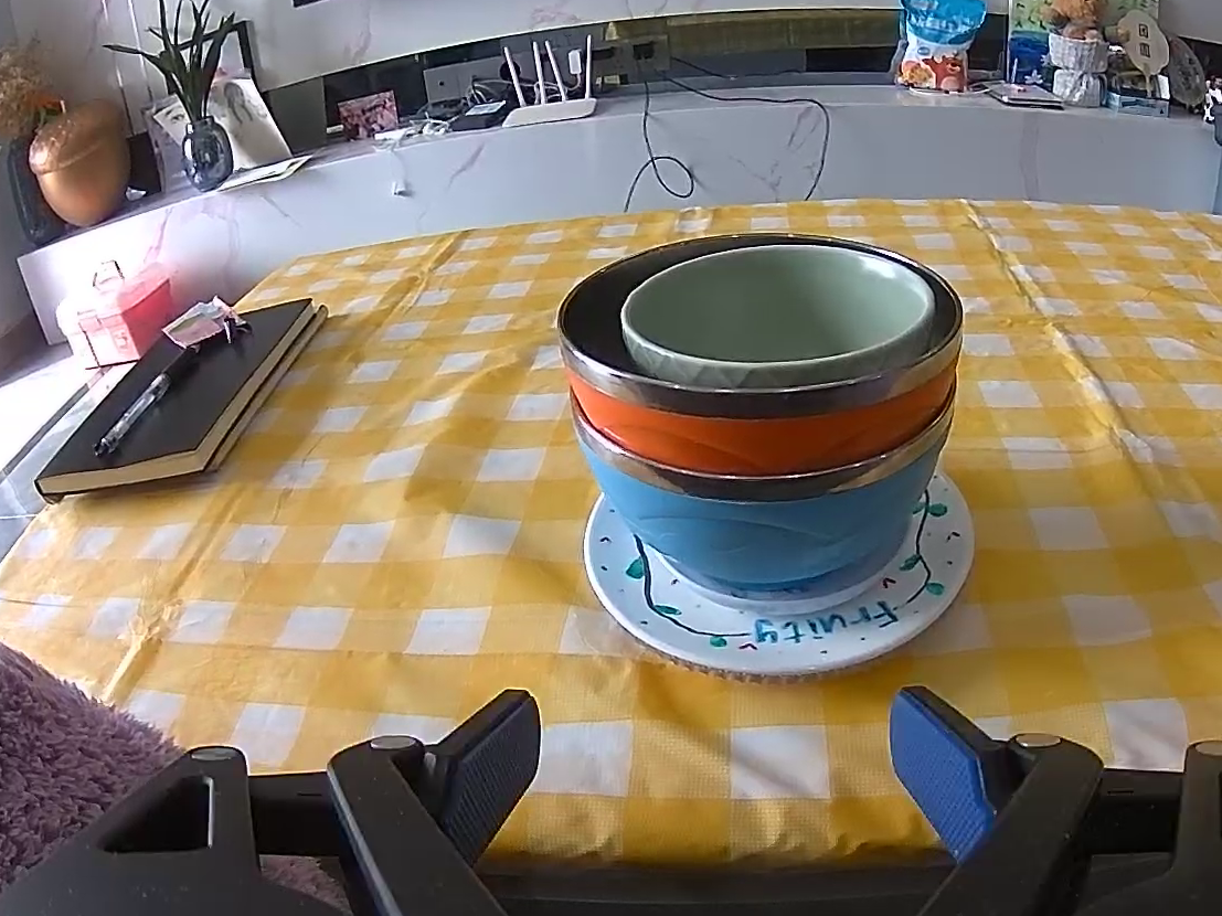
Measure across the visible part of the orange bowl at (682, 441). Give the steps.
Actual size ~ 9.7 cm
Edge pixels: (592, 425), (935, 416)
Apparent size = sqrt((935 - 592)**2 + (425 - 416)**2) = 343 px
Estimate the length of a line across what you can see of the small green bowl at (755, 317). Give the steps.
Actual size ~ 9.3 cm
Edge pixels: (620, 324), (933, 306)
Apparent size = sqrt((933 - 620)**2 + (324 - 306)**2) = 314 px
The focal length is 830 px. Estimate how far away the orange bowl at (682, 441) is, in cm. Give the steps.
Distance = focal length * actual size / apparent size = 830 * 9.7 / 343 = 23.5 cm
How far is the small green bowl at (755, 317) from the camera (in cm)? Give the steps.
Distance = focal length * actual size / apparent size = 830 * 9.3 / 314 = 24.6 cm
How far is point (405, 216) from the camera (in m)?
1.614
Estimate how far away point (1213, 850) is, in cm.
6.5
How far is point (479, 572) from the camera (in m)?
0.321
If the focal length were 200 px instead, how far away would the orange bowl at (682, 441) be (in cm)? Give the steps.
Distance = focal length * actual size / apparent size = 200 * 9.7 / 343 = 5.7 cm
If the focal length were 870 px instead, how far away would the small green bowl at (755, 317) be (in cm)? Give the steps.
Distance = focal length * actual size / apparent size = 870 * 9.3 / 314 = 25.8 cm
